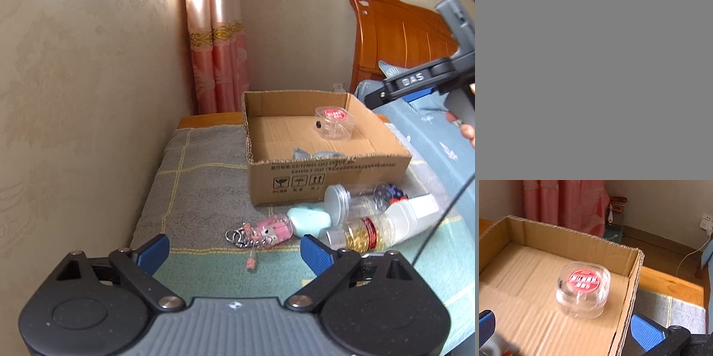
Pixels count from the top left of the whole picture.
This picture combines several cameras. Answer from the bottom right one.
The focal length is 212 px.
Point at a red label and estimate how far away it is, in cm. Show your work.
Pixel: (583, 290)
Opposite edges: (569, 277), (598, 284)
Span in pixels = √((598 − 569)² + (284 − 277)²) = 30 px
True span ≈ 4.3 cm
Depth = focal length × true span ÷ span in pixels = 212 × 4.3 ÷ 30 = 30.4 cm
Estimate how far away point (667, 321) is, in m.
0.308
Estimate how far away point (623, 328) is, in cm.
22.4
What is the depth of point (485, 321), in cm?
10.9
